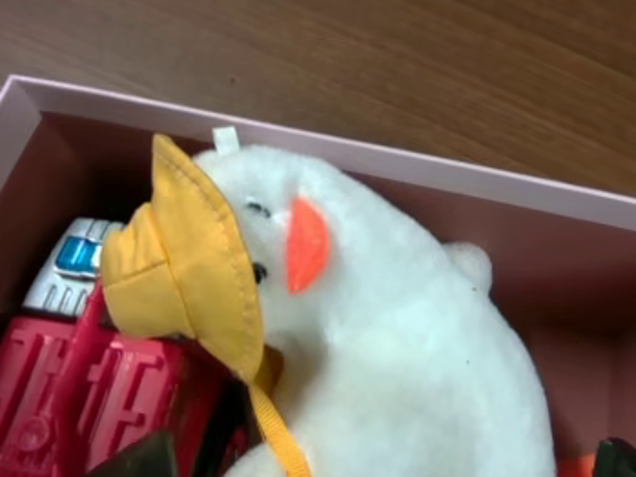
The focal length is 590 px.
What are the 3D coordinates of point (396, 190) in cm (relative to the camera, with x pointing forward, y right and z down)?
(14.9, 2.0, -1.2)

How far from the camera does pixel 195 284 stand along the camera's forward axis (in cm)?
12.4

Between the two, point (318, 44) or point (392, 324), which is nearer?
point (392, 324)

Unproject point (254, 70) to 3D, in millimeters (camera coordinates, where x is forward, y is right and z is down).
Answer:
(271, -28, -75)

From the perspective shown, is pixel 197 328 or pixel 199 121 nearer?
pixel 197 328

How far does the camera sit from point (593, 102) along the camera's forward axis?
0.25 meters

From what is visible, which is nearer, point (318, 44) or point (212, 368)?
point (212, 368)

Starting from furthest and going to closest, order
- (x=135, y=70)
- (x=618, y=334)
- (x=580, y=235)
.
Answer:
(x=135, y=70), (x=618, y=334), (x=580, y=235)

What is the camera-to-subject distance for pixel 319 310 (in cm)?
13.0

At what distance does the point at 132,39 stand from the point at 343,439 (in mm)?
225

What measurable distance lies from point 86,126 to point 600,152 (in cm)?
20.0

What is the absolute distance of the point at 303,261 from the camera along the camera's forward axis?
0.13m

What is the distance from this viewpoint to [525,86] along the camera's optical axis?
0.853ft

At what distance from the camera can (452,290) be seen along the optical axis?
13.3cm

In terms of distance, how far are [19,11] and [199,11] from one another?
8.1cm

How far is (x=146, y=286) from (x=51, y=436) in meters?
0.04

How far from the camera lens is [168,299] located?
12.8 centimetres

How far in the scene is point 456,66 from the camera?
0.874ft

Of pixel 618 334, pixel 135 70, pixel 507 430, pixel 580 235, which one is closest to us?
pixel 507 430

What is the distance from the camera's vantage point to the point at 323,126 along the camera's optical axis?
257mm

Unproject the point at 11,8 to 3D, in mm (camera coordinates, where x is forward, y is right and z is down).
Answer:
(292, -140, -106)

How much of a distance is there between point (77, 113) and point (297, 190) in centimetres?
6.4

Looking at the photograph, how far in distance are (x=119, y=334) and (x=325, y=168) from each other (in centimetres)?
6.5
